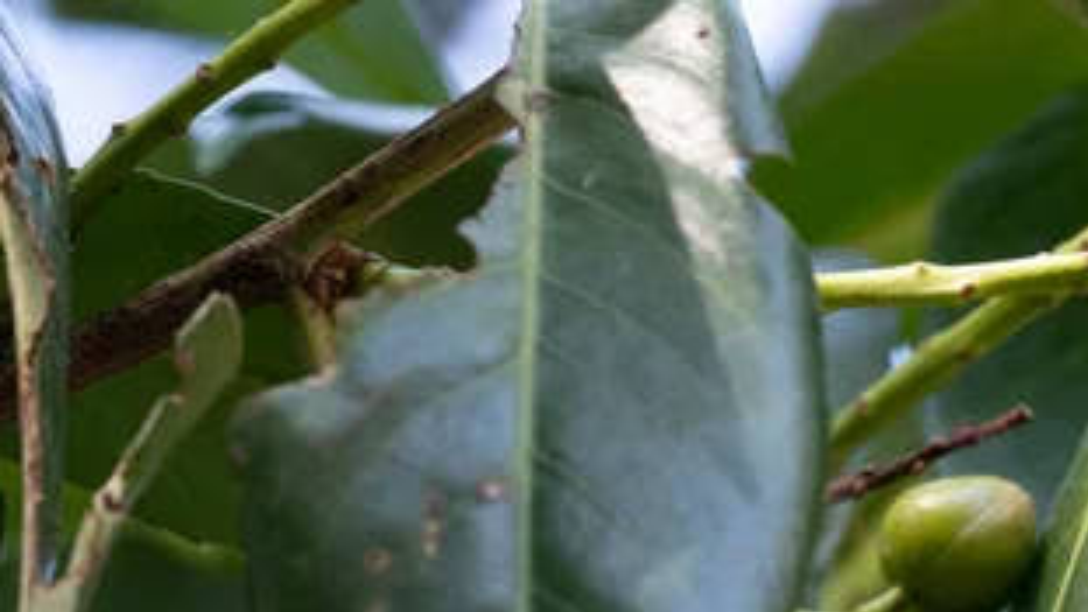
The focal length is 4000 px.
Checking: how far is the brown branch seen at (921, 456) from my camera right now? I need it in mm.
367 mm.

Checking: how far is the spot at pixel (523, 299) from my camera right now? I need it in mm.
268 mm.

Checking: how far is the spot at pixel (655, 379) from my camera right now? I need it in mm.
265 mm.

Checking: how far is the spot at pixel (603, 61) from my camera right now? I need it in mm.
288 mm.

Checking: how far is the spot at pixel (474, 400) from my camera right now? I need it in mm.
261 mm.

